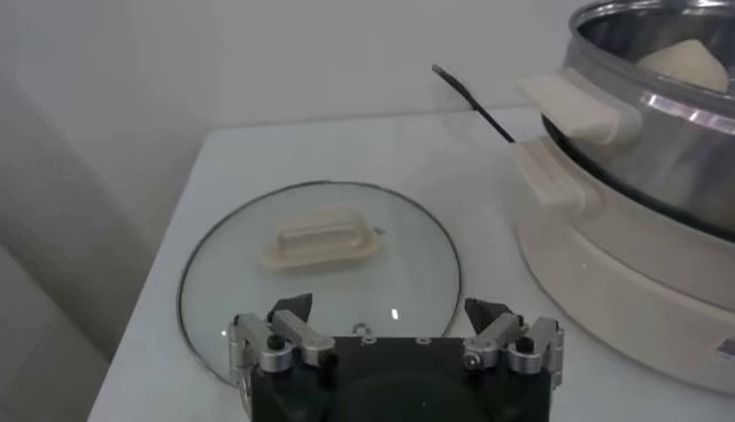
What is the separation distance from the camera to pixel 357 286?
14.18 inches

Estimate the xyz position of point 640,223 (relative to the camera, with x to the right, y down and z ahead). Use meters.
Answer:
(0.179, 0.007, 0.247)

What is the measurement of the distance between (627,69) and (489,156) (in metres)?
0.308

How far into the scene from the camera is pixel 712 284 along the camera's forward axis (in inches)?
9.22

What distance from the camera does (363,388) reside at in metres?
0.132

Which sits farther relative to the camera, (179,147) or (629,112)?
(179,147)

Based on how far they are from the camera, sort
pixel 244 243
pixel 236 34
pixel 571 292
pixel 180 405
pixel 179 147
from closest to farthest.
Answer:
pixel 180 405, pixel 571 292, pixel 244 243, pixel 236 34, pixel 179 147

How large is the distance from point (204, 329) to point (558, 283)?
31.4 cm

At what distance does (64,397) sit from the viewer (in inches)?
25.80

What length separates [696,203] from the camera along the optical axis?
0.219 meters

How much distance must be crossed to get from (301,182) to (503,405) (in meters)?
0.400

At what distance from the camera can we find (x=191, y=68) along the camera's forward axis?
540mm

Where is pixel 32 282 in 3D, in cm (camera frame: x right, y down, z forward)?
(-54.9, 11.4, 61.0)

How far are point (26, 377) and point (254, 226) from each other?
499 mm

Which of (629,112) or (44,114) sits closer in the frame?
(629,112)

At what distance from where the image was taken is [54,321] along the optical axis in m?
0.646

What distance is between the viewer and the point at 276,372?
0.472ft

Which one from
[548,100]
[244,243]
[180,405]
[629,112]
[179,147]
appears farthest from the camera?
[179,147]

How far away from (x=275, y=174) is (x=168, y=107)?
221 mm

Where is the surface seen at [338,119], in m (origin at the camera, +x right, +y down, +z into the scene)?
(-0.051, -0.151, 0.617)

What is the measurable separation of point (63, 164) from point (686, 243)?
31.10 inches

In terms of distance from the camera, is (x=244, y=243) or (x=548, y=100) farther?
(x=244, y=243)

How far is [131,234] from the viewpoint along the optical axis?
2.308ft
